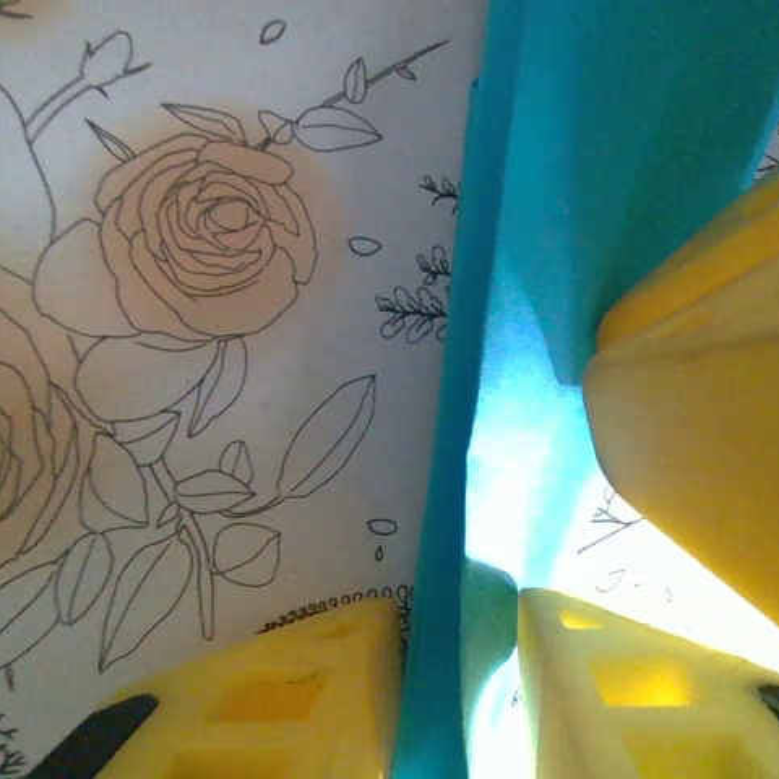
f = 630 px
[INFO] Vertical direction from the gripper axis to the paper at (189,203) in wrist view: up
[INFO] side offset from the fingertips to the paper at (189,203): 3 cm to the left
